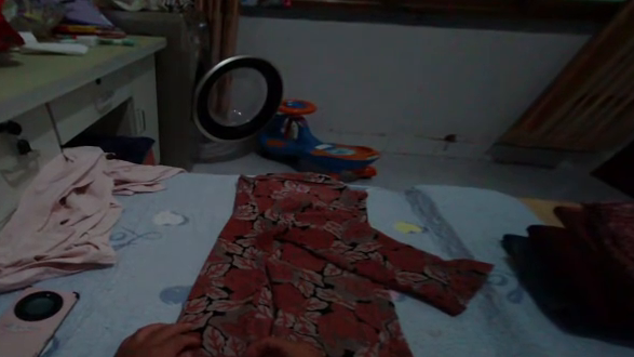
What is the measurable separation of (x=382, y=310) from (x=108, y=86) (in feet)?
2.906

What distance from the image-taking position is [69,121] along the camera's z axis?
0.645 metres

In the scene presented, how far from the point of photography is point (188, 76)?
1.453m

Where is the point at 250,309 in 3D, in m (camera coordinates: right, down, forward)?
(-0.079, 0.227, 0.410)

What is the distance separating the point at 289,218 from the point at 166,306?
0.336m

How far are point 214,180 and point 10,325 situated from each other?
55.5 cm

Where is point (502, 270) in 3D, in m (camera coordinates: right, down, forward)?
(0.277, 0.197, 0.614)

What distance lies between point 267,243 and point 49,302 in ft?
1.158

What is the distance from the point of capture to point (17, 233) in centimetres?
41.1

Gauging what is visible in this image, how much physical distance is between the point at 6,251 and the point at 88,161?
293 millimetres

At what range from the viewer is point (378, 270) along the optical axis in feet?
1.841

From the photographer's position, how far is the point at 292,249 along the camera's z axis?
0.558 m

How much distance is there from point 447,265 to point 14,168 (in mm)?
746

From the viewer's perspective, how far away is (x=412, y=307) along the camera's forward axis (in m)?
0.507

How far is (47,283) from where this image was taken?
1.170 feet

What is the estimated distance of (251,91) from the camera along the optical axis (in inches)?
71.55

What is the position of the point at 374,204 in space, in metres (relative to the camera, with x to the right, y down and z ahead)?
(0.119, 0.082, 0.825)

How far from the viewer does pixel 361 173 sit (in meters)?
2.069
